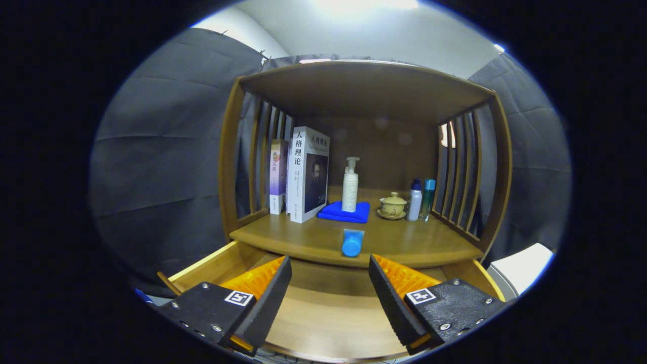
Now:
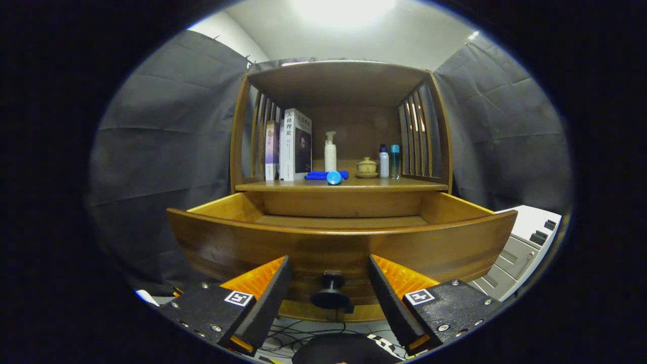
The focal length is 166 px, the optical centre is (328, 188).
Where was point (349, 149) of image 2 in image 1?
[373, 174]
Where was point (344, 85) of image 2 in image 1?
[375, 95]
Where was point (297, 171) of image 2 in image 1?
[307, 209]
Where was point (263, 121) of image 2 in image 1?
[266, 139]
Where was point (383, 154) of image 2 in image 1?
[415, 193]
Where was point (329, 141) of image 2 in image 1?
[351, 170]
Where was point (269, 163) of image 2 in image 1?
[274, 194]
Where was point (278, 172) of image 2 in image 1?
[285, 206]
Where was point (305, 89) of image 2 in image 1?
[322, 97]
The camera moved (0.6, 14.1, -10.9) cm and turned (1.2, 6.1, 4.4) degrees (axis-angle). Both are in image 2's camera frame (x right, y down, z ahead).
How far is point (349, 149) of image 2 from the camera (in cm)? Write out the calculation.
Same point in image 1: (373, 174)
Lens distortion: too large to triangulate
Estimated depth ~ 68.2 cm
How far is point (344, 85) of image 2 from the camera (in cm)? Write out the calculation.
Same point in image 1: (375, 95)
Lens distortion: too large to triangulate
Estimated depth ~ 46.4 cm
